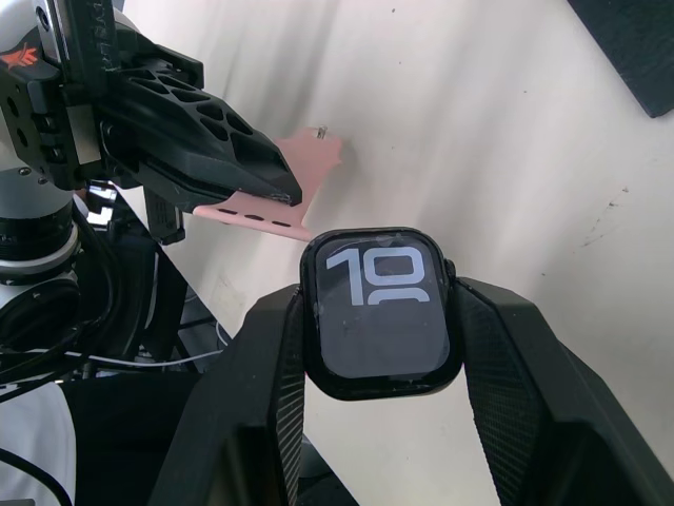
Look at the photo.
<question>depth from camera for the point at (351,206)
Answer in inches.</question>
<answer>8 in</answer>
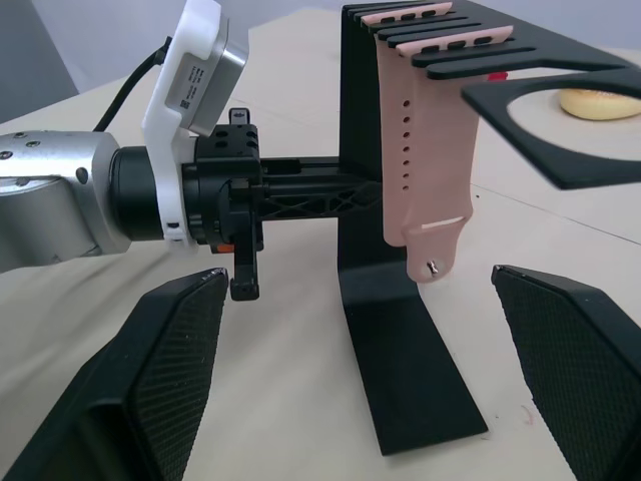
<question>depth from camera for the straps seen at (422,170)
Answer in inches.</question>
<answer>7 in</answer>
